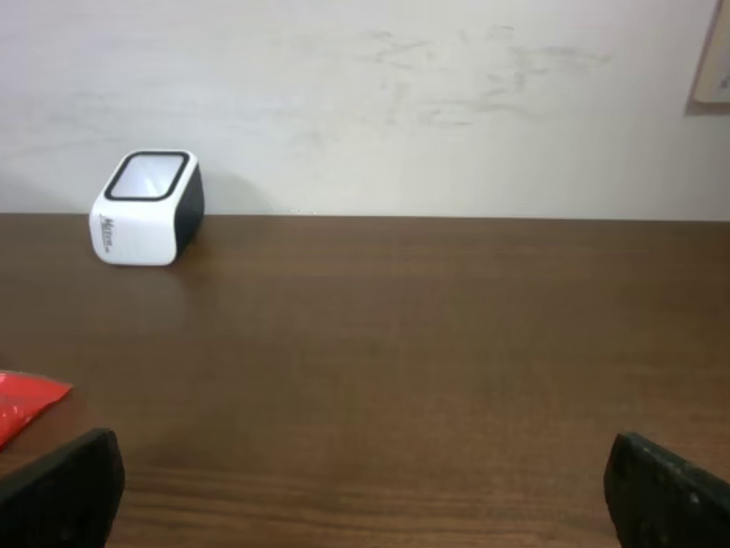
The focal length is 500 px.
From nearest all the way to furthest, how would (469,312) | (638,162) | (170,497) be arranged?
1. (170,497)
2. (469,312)
3. (638,162)

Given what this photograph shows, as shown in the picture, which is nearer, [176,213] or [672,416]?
[672,416]

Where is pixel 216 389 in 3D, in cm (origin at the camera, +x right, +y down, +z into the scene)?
(-10.6, 8.3, 35.6)

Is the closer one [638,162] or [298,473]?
[298,473]

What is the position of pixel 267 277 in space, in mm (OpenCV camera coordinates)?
(-97, 3, 498)

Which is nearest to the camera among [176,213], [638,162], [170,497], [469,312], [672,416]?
[170,497]

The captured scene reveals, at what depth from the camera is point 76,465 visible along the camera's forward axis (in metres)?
0.080

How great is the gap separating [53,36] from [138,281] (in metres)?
0.303

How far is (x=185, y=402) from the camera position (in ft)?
1.132

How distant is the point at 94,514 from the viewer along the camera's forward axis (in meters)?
0.085

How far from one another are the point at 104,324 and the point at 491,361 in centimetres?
32.4

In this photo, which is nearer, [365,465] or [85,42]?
[365,465]

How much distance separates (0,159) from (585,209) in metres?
0.737

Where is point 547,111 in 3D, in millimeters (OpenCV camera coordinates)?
(207, -184, 568)

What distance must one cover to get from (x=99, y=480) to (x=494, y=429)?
0.909 ft

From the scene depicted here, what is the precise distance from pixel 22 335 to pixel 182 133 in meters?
0.294

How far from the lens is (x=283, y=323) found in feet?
1.403

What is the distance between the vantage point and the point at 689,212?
0.620 meters

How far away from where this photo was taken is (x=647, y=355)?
0.390 m

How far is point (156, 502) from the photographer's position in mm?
276

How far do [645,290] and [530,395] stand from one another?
0.206 meters

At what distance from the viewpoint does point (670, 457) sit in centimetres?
8.0

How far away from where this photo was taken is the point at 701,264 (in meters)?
0.521
